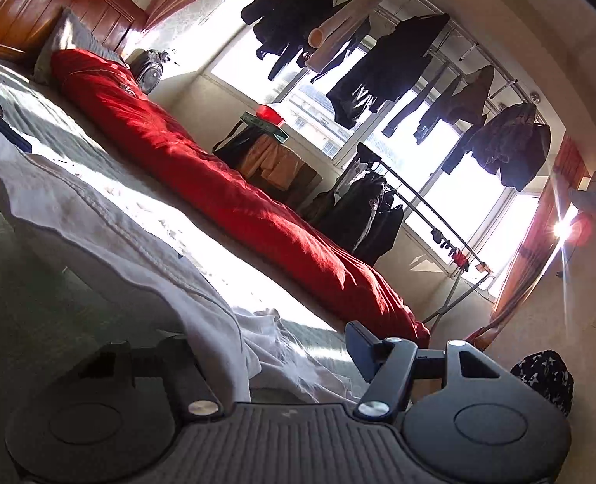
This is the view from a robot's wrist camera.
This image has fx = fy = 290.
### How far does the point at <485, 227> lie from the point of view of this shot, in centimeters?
The point at <485, 227> sits about 257.6 cm away.

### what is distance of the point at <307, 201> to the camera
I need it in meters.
2.162 m, roughly.

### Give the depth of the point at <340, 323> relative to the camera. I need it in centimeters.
Approximately 77.2 cm.

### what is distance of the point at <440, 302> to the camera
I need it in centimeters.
The depth is 243.6 cm.

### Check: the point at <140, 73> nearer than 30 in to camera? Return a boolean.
false

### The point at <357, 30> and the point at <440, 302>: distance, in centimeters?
The distance is about 249.8 cm.

